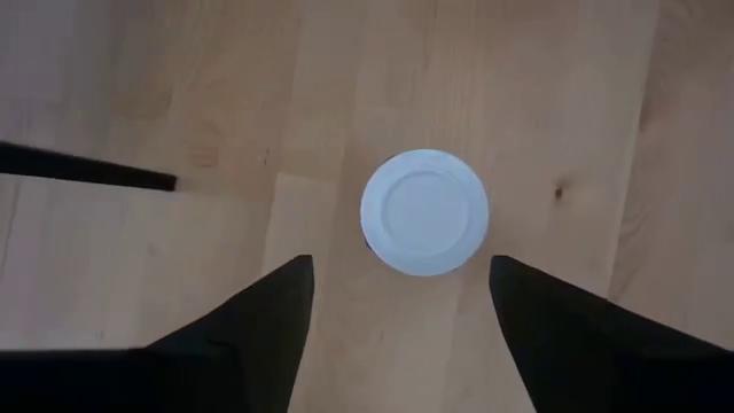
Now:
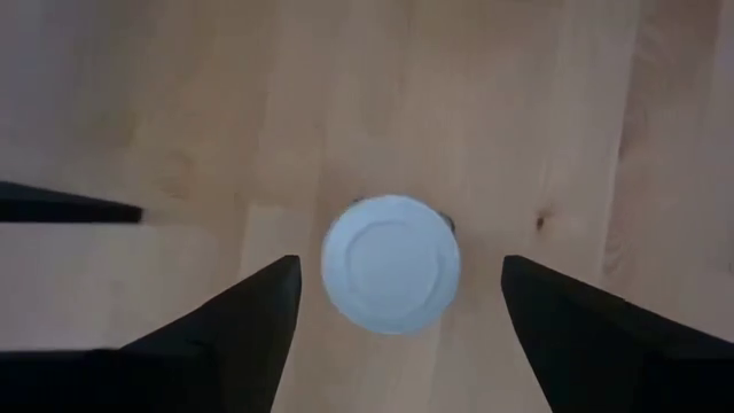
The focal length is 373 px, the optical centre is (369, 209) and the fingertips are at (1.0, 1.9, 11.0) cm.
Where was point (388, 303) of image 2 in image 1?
[421, 246]
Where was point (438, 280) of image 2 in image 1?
[469, 227]
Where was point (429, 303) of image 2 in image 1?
[458, 247]
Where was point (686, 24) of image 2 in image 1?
out of view
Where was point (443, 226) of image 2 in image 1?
[475, 179]
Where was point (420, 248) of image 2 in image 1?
[452, 198]
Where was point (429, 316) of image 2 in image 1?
[456, 261]
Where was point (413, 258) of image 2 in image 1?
[446, 207]
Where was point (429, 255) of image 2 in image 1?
[461, 204]
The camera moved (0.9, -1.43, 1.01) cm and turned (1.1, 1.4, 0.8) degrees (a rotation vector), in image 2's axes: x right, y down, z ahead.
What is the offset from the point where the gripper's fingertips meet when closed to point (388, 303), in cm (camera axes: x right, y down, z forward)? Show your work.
In image 1: (421, 246)
Lens distortion: small
Corrected for the turn = (421, 246) rotated by (-1.1, -1.4, -0.8) degrees = (412, 252)
Shift in y = 252 - 303 = -51 px
Pixels from centre = 252 - 209 = 43 px
Depth = (focal length * move down - pixels from centre * move ahead) / shift = (373 * (-1.43) - 43 * 1.01) / (-51) = (-533.39 - 43.43) / (-51) = -576.82 / (-51) = 11.3 cm
Right of the camera = (x - centre x) * depth / focal length = (388 - 369) * 11.3 / 373 = 0.6 cm
Down from the camera = (y - centre y) * depth / focal length = (303 - 209) * 11.3 / 373 = 2.8 cm
Offset = (right, down, depth) - fingertips = (0.6, 2.8, 11.3) - (1.0, 1.9, 11.0) = (-0.4, 0.9, 0.3) cm
If I closed now, would that point be between the fingertips? maybe
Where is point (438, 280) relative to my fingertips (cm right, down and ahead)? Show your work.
In image 1: (469, 227)
Lens distortion: small
Corrected for the turn = (469, 227) rotated by (-1.1, -1.4, -0.8) degrees = (460, 233)
Shift in y = 233 - 280 = -47 px
Pixels from centre = 233 - 209 = 24 px
Depth = (focal length * move down - pixels from centre * move ahead) / shift = (373 * (-1.43) - 24 * 1.01) / (-47) = (-533.39 - 24.24) / (-47) = -557.63 / (-47) = 11.9 cm
Right of the camera = (x - centre x) * depth / focal length = (438 - 369) * 11.9 / 373 = 2.2 cm
Down from the camera = (y - centre y) * depth / focal length = (280 - 209) * 11.9 / 373 = 2.3 cm
Offset = (right, down, depth) - fingertips = (2.2, 2.3, 11.9) - (1.0, 1.9, 11.0) = (1.2, 0.4, 0.9) cm
If I closed now, would that point be between the fingertips? maybe
